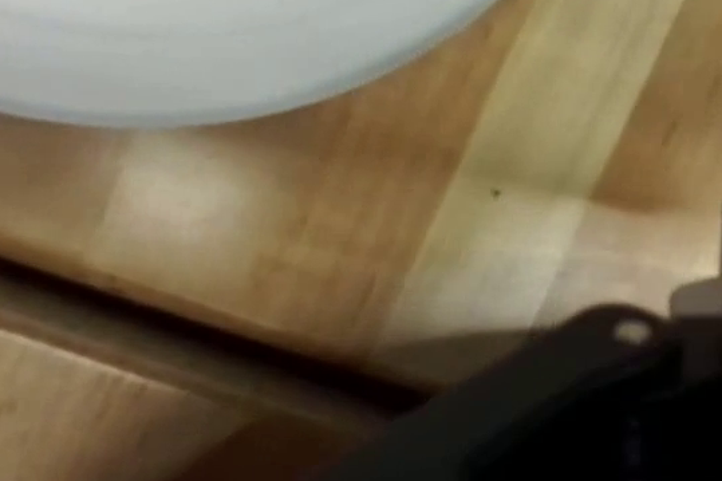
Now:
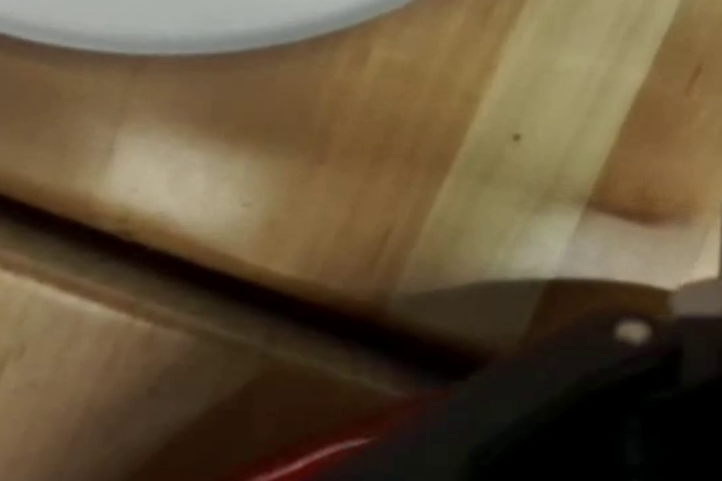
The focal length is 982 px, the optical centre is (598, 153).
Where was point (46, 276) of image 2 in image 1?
[37, 333]
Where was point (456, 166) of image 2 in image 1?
[437, 221]
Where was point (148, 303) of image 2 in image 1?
[137, 357]
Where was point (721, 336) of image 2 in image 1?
on the gripper
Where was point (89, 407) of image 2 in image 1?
[79, 459]
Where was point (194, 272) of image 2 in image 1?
[183, 325]
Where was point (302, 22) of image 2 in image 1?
[285, 93]
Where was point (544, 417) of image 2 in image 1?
on the gripper
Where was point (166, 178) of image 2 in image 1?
[155, 237]
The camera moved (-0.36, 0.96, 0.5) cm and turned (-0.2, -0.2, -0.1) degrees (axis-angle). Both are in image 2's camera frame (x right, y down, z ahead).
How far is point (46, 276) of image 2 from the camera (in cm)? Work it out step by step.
Match in image 1: (37, 333)
Lens distortion: small
With the camera's turn undone = (37, 333) rotated by (0.2, 0.2, 0.1) degrees = (42, 328)
Disparity in y = 328 − 276 = 52 px
Pixels from centre = 328 − 153 = 175 px
Depth = (focal length × move down − pixels from centre × move ahead) ÷ disparity = (982 × 0.96 − 175 × 0.5) ÷ 52 = (942.72 − 87.5) ÷ 52 = 855.22 ÷ 52 = 16.4 cm
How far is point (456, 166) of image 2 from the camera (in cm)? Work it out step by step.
Match in image 1: (437, 221)
Lens distortion: small
With the camera's turn undone = (437, 221) rotated by (0.2, 0.2, 0.1) degrees = (440, 217)
Disparity in y = 217 − 166 = 51 px
Pixels from centre = 217 − 153 = 64 px
Depth = (focal length × move down − pixels from centre × move ahead) ÷ disparity = (982 × 0.96 − 64 × 0.5) ÷ 51 = (942.72 − 32) ÷ 51 = 910.72 ÷ 51 = 17.9 cm
